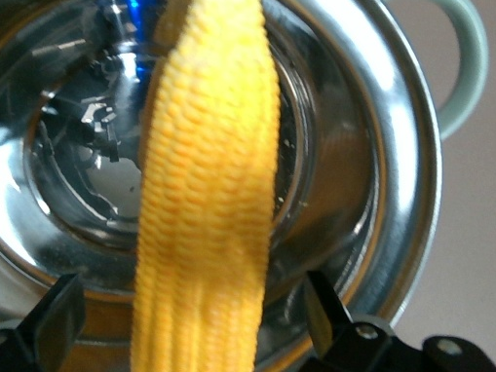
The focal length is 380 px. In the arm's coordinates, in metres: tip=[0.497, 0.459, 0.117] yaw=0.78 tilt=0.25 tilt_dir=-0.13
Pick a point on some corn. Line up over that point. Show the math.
Corn: pixel (209, 177)
Going straight down, the gripper lands at: (195, 276)
Error right in the picture ~ 0.005 m
Error up in the picture ~ 0.051 m
Picture right, in the arm's axes = (cos(yaw), sin(yaw)) = (cos(0.78), sin(0.78)) = (0.711, 0.703)
Picture up, in the arm's axes = (-sin(yaw), cos(yaw)) = (-0.703, 0.711)
Move = error right * picture right + error up * picture up = 0.005 * (0.711, 0.703) + 0.051 * (-0.703, 0.711) = (-0.032, 0.040) m
New position = tip + move = (0.497, 0.459) + (-0.032, 0.040) = (0.465, 0.499) m
Length of the move = sqrt((-0.032)**2 + 0.040**2) = 0.051 m
Lined up already (within 0.02 m)? 0.051 >= 0.02, so no
